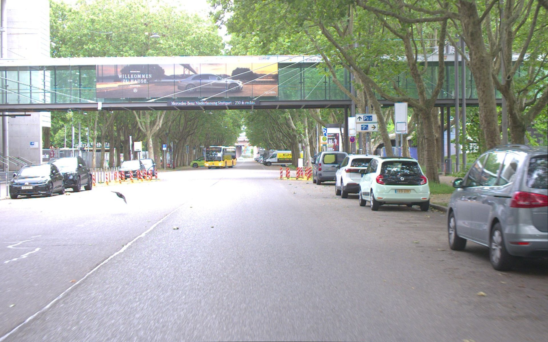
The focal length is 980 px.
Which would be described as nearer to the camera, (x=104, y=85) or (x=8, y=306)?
(x=8, y=306)

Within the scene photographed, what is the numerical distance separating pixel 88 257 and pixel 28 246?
2527 millimetres

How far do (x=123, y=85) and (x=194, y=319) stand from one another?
5651 cm

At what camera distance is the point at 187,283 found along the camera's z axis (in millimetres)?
11678

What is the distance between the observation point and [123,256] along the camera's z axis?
1457cm

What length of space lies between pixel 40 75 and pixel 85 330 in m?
58.2

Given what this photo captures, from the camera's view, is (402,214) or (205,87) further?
(205,87)

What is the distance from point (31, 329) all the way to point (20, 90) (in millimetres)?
57348

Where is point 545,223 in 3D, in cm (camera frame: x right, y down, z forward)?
(347, 71, 1243)

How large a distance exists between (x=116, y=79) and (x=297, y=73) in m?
11.9

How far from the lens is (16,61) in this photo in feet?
211

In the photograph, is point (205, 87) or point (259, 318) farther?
point (205, 87)

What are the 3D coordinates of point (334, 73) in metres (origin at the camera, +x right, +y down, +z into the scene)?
(3.83, -5.73, 59.82)

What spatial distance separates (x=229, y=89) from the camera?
212 feet

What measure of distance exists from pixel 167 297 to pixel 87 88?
182 feet

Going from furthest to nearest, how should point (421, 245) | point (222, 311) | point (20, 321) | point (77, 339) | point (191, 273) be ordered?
point (421, 245)
point (191, 273)
point (222, 311)
point (20, 321)
point (77, 339)

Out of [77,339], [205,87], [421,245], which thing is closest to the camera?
[77,339]

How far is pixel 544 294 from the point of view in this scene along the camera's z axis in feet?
36.6

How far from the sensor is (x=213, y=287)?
11.4 metres

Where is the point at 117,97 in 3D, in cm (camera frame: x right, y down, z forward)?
(-1021, -456, 6440)

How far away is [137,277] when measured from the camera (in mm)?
12222

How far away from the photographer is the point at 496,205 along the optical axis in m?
13.7

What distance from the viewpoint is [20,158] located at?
73217mm
